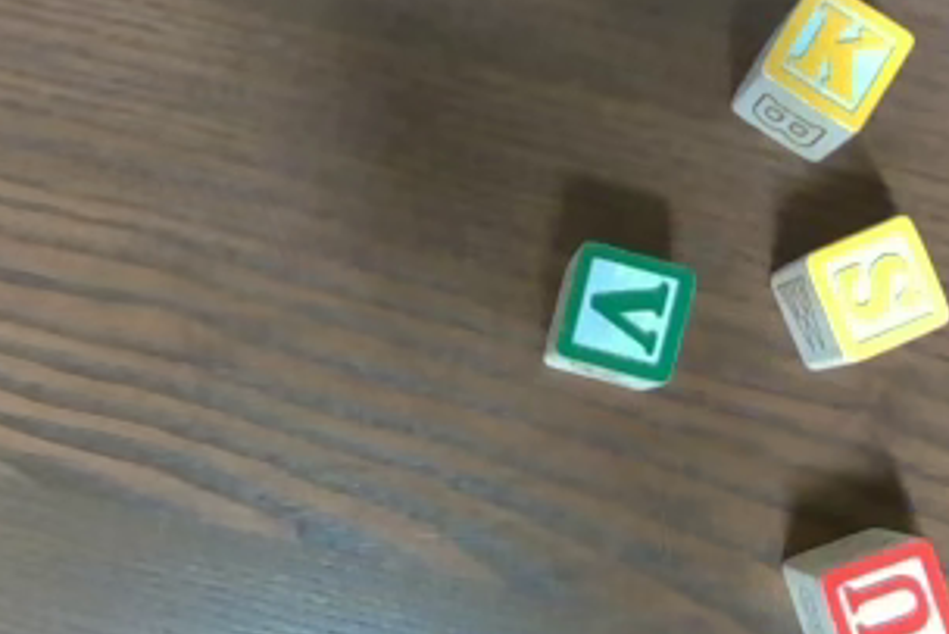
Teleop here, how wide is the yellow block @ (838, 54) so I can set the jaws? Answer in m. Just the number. 0.030
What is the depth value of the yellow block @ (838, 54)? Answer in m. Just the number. 0.260
